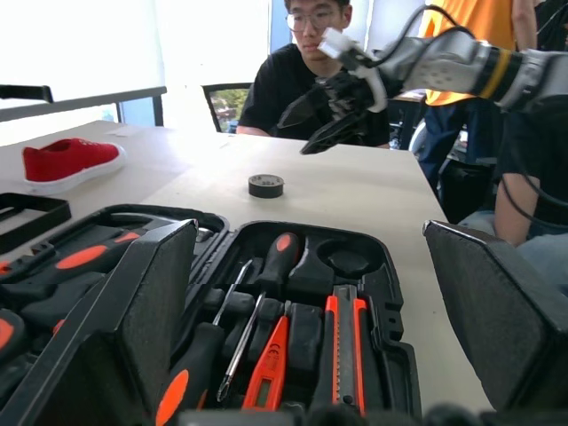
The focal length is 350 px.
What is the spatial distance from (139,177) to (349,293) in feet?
1.32

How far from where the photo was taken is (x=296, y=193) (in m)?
0.50

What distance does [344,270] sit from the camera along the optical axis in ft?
0.98

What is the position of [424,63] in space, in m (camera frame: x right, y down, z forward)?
(0.153, -0.166, 0.379)

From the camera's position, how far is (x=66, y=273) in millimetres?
255

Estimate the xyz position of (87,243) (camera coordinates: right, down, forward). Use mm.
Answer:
(-171, 25, 303)

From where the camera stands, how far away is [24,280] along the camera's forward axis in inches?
9.82

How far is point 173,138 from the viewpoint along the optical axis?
0.78m

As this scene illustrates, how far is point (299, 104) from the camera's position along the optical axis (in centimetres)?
44.4

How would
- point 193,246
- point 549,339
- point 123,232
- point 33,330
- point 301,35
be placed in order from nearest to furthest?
point 549,339 → point 193,246 → point 33,330 → point 123,232 → point 301,35

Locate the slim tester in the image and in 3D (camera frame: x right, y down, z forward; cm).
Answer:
[267, 372], at (-0.9, 8.6, 19.1)

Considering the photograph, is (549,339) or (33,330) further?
(33,330)

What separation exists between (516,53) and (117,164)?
1.833 feet

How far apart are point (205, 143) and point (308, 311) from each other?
0.59 metres

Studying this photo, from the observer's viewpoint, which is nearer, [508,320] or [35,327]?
[508,320]

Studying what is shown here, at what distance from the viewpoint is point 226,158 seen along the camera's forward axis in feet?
2.12

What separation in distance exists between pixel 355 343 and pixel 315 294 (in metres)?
0.06

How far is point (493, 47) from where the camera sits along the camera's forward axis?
14.42 inches
